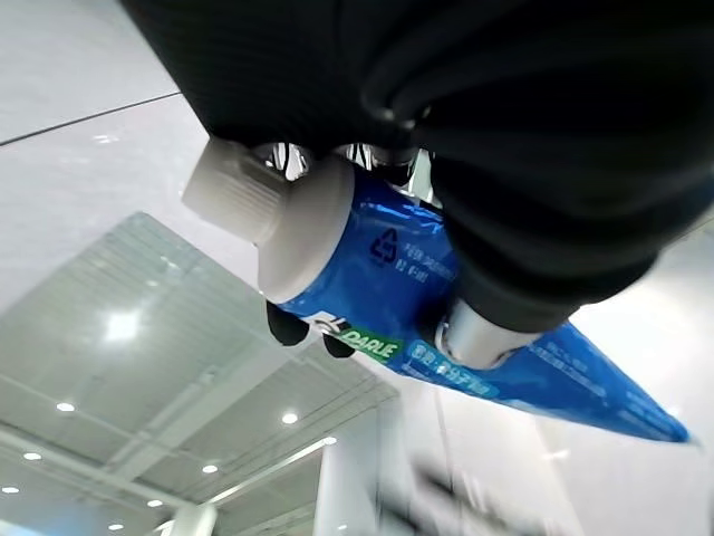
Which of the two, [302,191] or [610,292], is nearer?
[610,292]

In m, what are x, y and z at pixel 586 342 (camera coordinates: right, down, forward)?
(0.087, 0.020, 0.137)

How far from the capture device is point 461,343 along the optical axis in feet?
0.338

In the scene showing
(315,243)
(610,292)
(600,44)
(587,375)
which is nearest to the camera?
(600,44)

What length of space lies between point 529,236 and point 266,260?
74 mm

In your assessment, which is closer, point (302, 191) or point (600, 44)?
point (600, 44)

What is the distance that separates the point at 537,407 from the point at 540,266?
3.97 inches

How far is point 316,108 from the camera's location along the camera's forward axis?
80mm

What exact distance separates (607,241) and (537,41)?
0.032 metres

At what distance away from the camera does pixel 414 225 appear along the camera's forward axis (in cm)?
11.1

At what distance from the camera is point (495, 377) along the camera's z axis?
131 millimetres

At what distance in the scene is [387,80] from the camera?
0.061 metres

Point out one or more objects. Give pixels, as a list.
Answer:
- white cap [240, 195]

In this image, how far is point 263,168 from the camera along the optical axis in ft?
0.308

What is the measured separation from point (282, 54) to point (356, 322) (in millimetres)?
73

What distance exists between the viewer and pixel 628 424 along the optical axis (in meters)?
0.144

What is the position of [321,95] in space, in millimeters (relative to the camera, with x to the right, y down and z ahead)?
(-9, -42, 75)

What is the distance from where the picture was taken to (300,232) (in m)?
0.099
